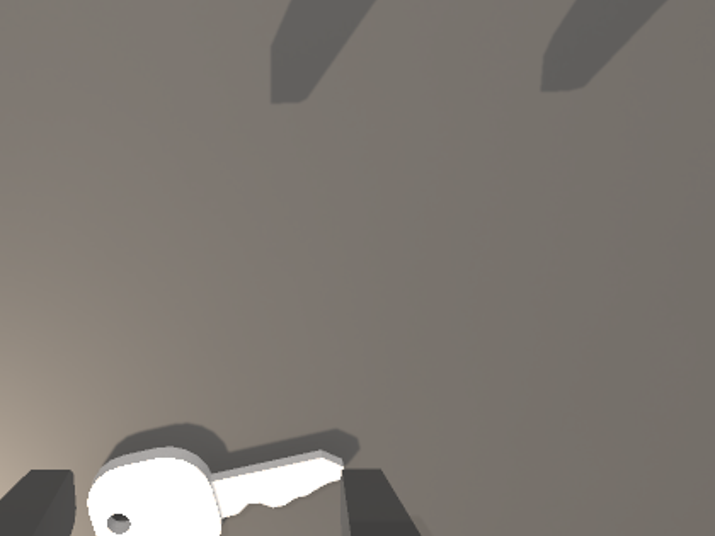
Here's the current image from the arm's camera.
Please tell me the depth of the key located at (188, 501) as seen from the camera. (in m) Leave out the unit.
0.144
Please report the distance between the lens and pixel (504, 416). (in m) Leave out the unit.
0.148
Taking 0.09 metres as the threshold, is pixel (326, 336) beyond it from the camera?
Yes.
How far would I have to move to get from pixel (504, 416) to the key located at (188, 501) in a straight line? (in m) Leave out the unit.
0.054
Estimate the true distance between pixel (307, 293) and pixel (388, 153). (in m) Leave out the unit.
0.025
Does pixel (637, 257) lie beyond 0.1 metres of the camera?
Yes.
